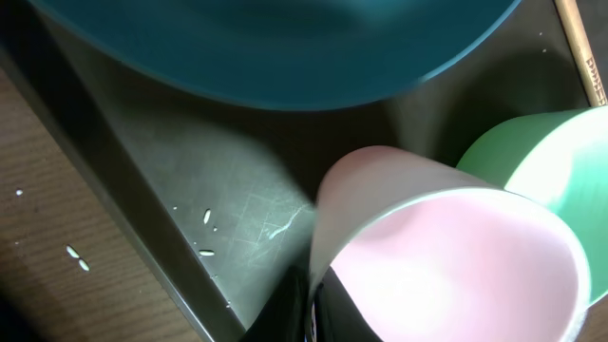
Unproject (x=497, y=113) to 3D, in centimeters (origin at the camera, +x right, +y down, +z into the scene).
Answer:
(11.1, -3.4, 17.7)

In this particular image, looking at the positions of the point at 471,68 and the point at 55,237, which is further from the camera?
the point at 471,68

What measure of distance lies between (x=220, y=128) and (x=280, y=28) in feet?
0.168

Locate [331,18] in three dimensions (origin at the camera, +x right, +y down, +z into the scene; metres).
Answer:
(0.011, -0.068, 0.137)

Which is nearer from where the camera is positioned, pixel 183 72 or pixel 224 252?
pixel 183 72

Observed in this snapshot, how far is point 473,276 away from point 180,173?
0.424 ft

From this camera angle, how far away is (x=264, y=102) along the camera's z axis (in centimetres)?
9.6

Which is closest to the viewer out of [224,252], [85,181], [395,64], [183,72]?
[183,72]

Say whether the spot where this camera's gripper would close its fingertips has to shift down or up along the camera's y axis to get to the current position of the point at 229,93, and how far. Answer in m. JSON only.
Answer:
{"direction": "up", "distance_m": 0.057}

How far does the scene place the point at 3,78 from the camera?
0.390 ft

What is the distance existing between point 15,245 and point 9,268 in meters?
0.012

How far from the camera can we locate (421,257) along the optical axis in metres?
0.133

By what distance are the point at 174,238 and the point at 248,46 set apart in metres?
0.097

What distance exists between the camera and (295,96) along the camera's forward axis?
0.103 meters

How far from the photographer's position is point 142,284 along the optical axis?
0.156m

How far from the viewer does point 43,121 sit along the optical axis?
0.410ft

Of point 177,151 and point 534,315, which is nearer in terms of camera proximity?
point 534,315

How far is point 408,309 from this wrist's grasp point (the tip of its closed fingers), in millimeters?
50

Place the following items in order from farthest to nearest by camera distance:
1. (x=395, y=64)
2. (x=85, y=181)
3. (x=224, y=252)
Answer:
1. (x=224, y=252)
2. (x=85, y=181)
3. (x=395, y=64)

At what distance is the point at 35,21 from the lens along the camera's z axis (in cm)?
11.5

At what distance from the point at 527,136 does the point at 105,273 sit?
0.215 metres

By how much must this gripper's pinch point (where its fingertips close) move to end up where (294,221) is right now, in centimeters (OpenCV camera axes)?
(-0.6, -0.7, 6.9)

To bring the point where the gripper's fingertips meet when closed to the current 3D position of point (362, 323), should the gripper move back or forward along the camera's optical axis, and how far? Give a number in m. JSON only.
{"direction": "back", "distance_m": 0.035}

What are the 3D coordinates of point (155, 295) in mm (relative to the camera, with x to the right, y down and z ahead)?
(-79, 65, 159)

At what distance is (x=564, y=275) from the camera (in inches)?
3.48

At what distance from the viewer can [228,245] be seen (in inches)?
6.24
